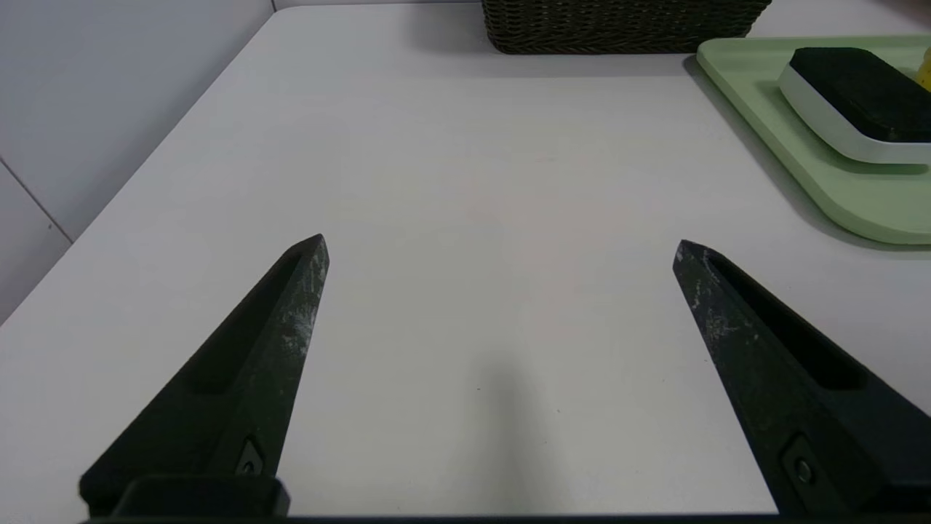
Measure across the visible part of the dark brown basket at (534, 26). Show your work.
Actual size ≈ 23.3 cm
Edge pixels: (486, 26), (750, 26)
Size in pixels = 750 - 486 = 264 px
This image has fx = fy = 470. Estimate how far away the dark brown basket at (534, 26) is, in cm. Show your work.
Depth = focal length · actual size / size in pixels = 470 · 23.3 / 264 = 41.5 cm
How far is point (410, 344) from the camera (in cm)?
20.8
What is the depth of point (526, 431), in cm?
17.9
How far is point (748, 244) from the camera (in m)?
0.25
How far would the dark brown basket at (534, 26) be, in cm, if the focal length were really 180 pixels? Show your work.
Depth = focal length · actual size / size in pixels = 180 · 23.3 / 264 = 15.9 cm
